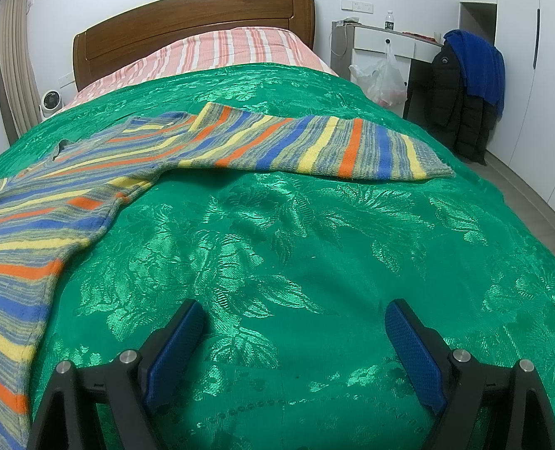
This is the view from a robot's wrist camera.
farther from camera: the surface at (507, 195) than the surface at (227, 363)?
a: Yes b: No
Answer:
a
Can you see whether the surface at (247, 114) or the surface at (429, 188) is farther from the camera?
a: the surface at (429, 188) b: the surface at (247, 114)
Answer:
b
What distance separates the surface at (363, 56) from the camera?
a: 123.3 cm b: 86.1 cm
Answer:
a
